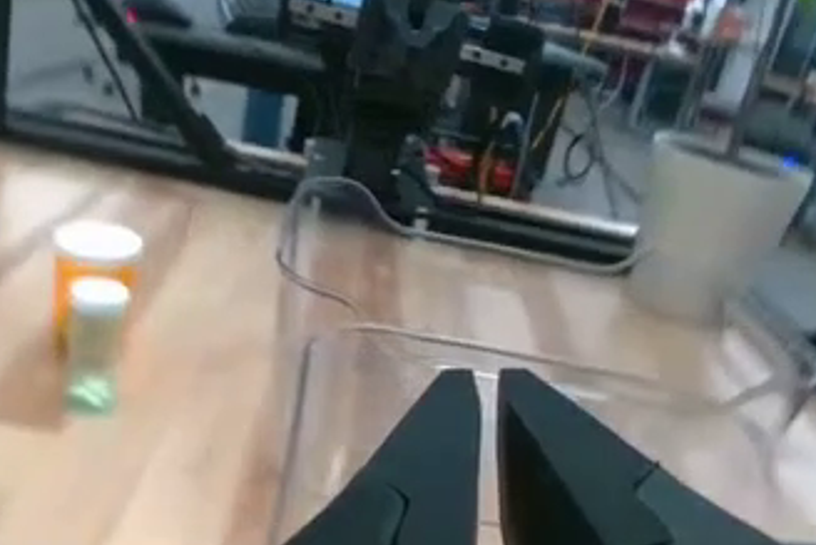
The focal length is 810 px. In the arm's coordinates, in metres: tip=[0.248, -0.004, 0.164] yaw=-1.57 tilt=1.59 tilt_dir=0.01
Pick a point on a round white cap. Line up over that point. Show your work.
Round white cap: pixel (100, 297)
Going straight down, the gripper lands: below the image
Error right in the image ≈ -0.118 m
Error up in the image ≈ 0.246 m
Image right, in the arm's axes = (cos(yaw), sin(yaw)) = (cos(-1.57), sin(-1.57)) = (0.001, -1.000)
Image up, in the arm's axes = (-sin(yaw), cos(yaw)) = (1.000, 0.001)
Move = error right * image right + error up * image up = -0.118 * (0.001, -1.000) + 0.246 * (1.000, 0.001) = (0.246, 0.118) m
New position = tip + move = (0.248, -0.004) + (0.246, 0.118) = (0.494, 0.114) m
Distance to move = sqrt(0.246^2 + 0.118^2) = 0.273 m
Lined up already (within 0.02 m)? 0.273 >= 0.02, so no
